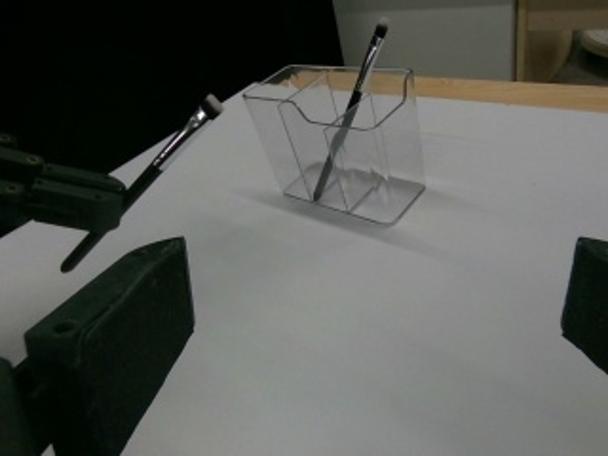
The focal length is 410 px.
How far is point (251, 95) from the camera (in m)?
0.337
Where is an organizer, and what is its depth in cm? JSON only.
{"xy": [310, 132], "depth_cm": 30.3}
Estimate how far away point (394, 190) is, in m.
0.309
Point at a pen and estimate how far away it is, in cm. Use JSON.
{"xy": [377, 38], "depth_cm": 29.4}
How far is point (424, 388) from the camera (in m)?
0.219
